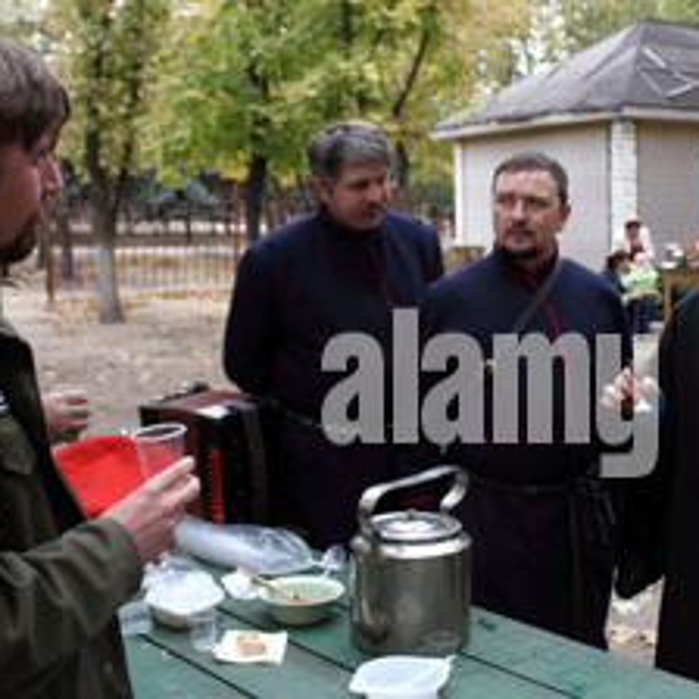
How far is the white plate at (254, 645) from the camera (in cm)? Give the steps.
Opposite edges: (212, 649), (286, 650)
Real size ≈ 18.6 cm
Size in the image = √((286 − 212)² + (650 − 649)²) = 74 px
Focal length ≈ 1020 px
Depth = focal length × real size / size in the image = 1020 × 18.6 / 74 = 256.4 cm
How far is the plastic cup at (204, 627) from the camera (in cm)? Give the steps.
Opposite edges: (205, 609), (205, 653)
Real size ≈ 11.7 cm
Size in the image = 653 − 609 = 44 px
Depth = focal length × real size / size in the image = 1020 × 11.7 / 44 = 271.2 cm
